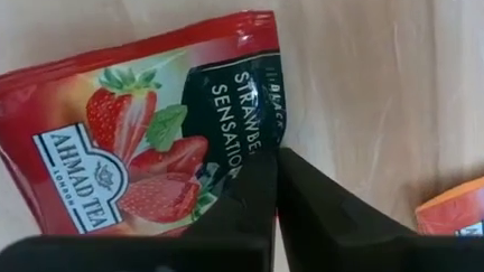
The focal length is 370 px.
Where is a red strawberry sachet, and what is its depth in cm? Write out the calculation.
Pixel: (128, 124)
Endpoints: (11, 174), (284, 103)
Size in the image = √((284 - 11)² + (174 - 103)²) = 282 px
Real size ≈ 7.3 cm
Distance from the camera = focal length · real size / size in the image = 370 · 7.3 / 282 = 9.6 cm
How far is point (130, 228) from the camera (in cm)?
10.2
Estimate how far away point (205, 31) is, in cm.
9.1
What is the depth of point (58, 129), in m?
0.089
